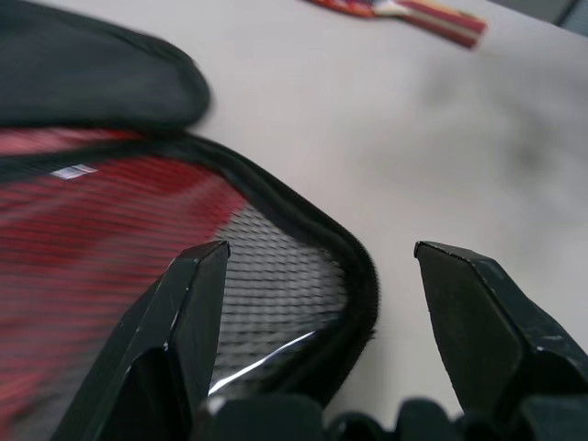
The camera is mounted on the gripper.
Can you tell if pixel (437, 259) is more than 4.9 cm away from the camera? Yes.
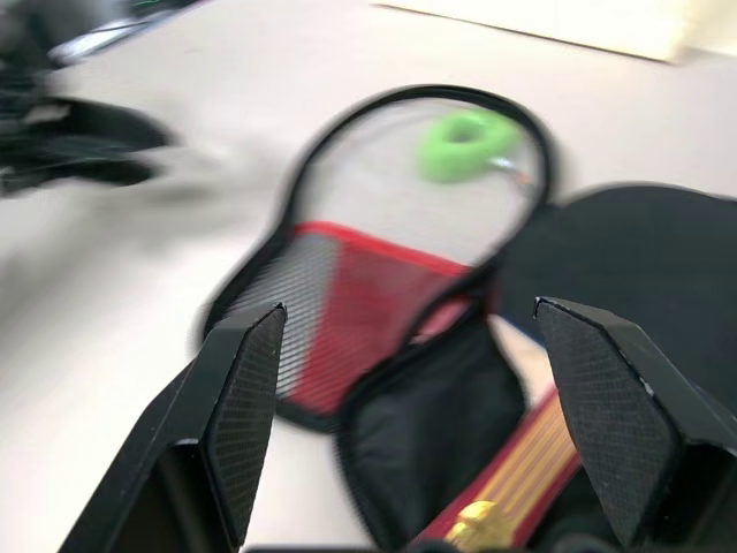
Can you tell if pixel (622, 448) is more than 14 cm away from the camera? No.
